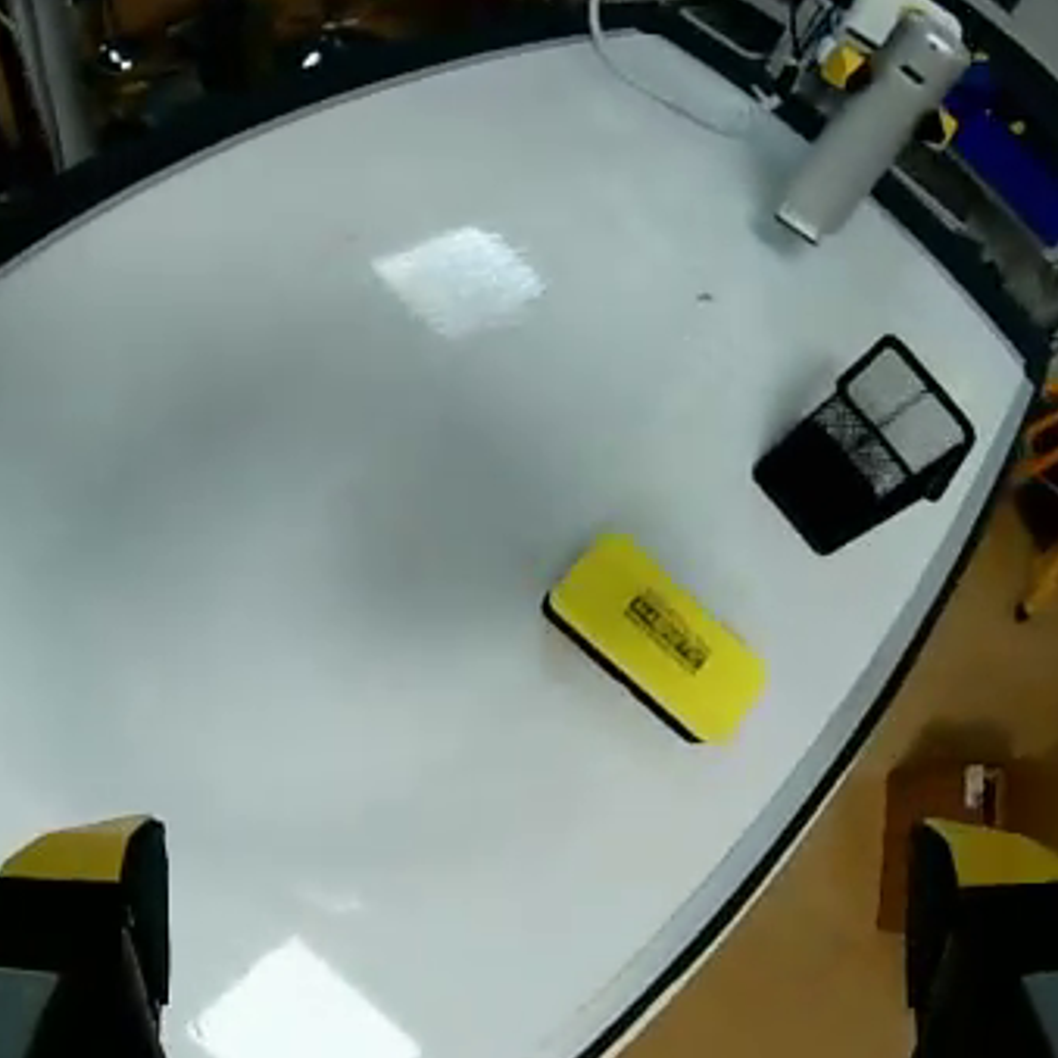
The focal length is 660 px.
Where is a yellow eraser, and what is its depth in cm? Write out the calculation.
Position in the image: (616, 603)
Opposite edges: (573, 565), (745, 715)
Apparent size = sqrt((745 - 573)^2 + (715 - 565)^2) = 228 px
True size: about 11.1 cm
Depth = focal length * true size / apparent size = 660 * 11.1 / 228 = 32.1 cm
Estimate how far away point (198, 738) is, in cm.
26.3
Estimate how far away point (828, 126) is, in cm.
33.3
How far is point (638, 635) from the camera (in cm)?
30.1
